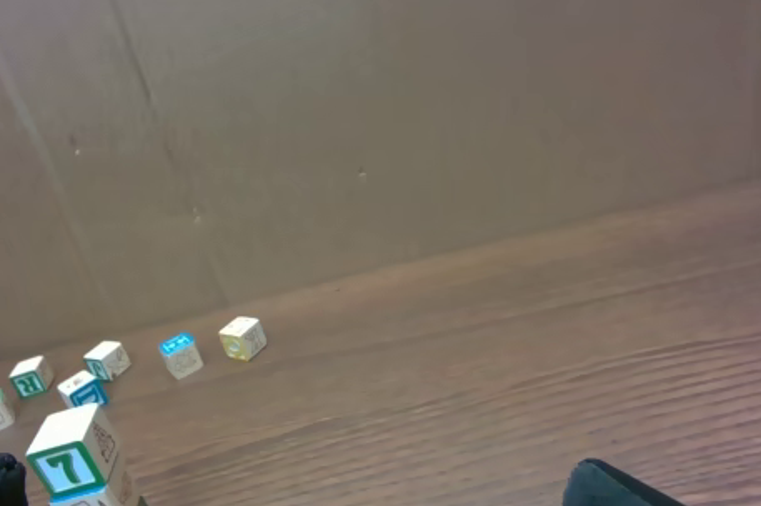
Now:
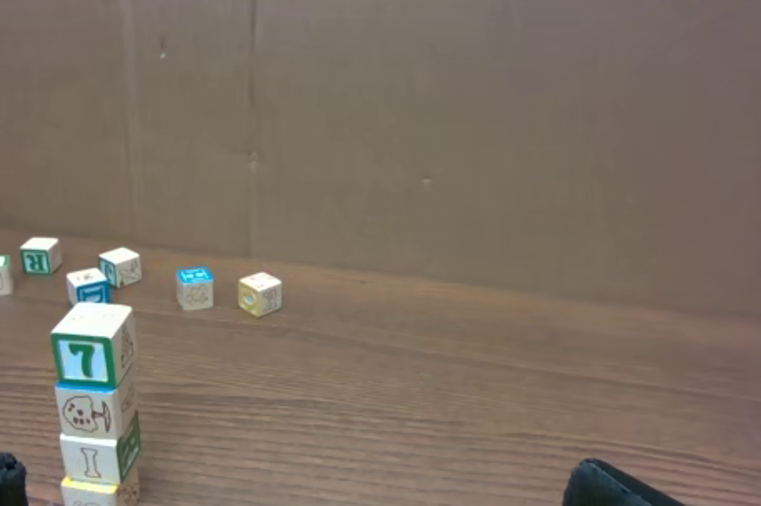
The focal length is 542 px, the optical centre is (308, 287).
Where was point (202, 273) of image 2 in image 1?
[182, 339]
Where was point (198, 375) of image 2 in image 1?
[205, 437]
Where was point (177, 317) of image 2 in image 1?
[173, 388]
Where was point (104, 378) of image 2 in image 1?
[91, 479]
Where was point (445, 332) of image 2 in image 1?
[428, 309]
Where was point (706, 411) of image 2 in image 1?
[696, 294]
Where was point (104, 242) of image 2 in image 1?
[88, 341]
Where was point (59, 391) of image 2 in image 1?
out of view
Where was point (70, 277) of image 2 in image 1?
[61, 387]
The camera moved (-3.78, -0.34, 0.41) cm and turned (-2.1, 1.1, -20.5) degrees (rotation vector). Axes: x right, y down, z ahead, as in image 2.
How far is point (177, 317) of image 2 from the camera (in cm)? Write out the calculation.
In image 1: (173, 388)
Lens distortion: small
With the camera's turn undone = (173, 388) rotated by (2.1, -1.1, 20.5) degrees = (139, 313)
Disparity in x = 139 − 177 = -38 px
Pixels from centre = 139 − 308 = -169 px
Depth = (focal length × move right − pixels from centre × move ahead) ÷ disparity = (542 × (-3.78) − (-169) × 0.41) ÷ (-38) = (-2048.76 − (-69.29)) ÷ (-38) = -1979.47 ÷ (-38) = 52.1 cm
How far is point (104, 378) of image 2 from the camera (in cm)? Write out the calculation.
In image 1: (91, 479)
Lens distortion: small
With the camera's turn undone = (91, 479) rotated by (2.1, -1.1, 20.5) degrees = (31, 369)
Disparity in x = 31 − 104 = -73 px
Pixels from centre = 31 − 308 = -277 px
Depth = (focal length × move right − pixels from centre × move ahead) ÷ disparity = (542 × (-3.78) − (-277) × 0.41) ÷ (-73) = (-2048.76 − (-113.57)) ÷ (-73) = -1935.19 ÷ (-73) = 26.5 cm
